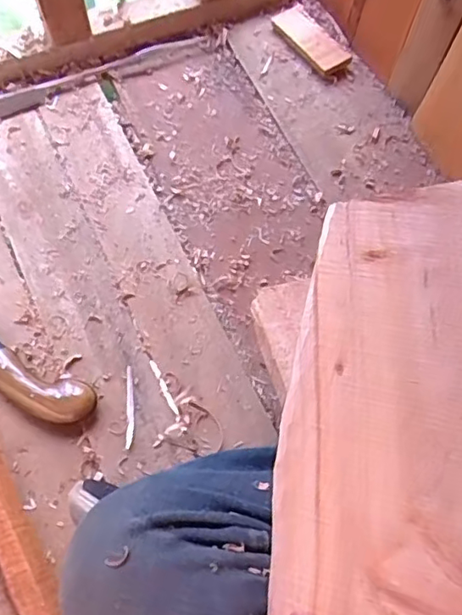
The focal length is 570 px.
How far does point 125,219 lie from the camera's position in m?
0.67

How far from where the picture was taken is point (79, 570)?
12.66 inches

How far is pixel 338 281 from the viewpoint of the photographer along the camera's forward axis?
1.221 ft

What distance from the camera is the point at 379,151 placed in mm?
720

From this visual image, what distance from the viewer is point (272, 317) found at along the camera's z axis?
47.6cm

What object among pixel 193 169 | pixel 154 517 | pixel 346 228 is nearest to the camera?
pixel 154 517

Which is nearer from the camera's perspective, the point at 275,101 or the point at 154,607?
the point at 154,607

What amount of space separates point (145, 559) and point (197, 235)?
415 mm

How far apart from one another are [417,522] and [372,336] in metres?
0.11

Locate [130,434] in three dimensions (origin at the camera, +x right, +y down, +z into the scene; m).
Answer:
(-0.103, 0.130, 0.577)

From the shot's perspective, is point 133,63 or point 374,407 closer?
point 374,407

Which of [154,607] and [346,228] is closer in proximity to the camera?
[154,607]

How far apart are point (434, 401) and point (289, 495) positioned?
10.4cm

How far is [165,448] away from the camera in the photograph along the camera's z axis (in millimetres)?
572

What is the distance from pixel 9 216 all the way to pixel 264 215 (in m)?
0.30

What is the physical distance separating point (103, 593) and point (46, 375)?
0.32 meters

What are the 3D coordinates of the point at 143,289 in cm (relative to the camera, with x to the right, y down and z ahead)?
(-9.8, -2.0, 63.9)

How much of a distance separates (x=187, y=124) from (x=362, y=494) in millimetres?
544

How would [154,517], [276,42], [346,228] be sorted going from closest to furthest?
[154,517] < [346,228] < [276,42]

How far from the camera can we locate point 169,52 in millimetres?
769

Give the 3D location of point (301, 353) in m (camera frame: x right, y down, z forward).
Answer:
(0.046, 0.031, 0.373)

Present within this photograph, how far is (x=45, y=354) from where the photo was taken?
23.75 inches

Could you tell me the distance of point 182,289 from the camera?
63.4 cm
